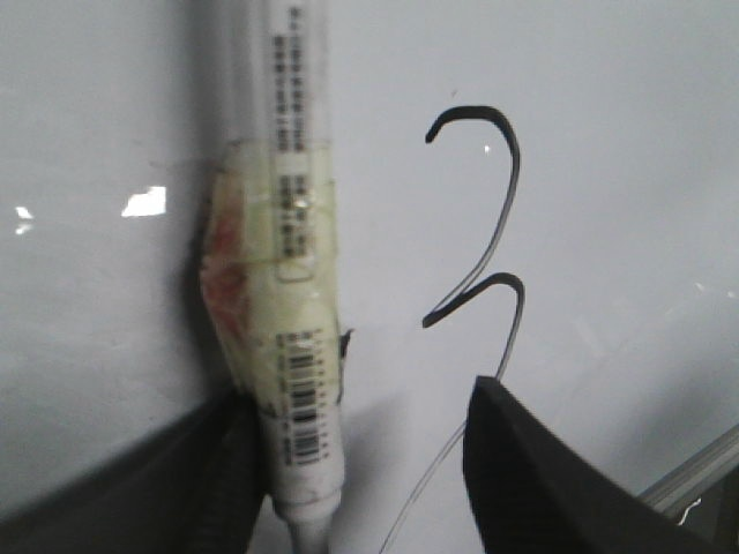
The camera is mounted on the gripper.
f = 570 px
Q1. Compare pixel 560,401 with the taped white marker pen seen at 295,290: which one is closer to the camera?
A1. The taped white marker pen seen at 295,290 is closer to the camera.

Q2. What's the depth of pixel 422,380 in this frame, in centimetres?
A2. Close to 14.5 cm.

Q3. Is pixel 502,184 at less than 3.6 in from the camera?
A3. no

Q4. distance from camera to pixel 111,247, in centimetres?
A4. The camera is 9.2 cm from pixel 111,247.

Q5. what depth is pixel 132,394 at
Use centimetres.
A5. Estimated at 10.1 cm.

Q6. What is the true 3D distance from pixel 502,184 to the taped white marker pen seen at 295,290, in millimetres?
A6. Approximately 74 mm.

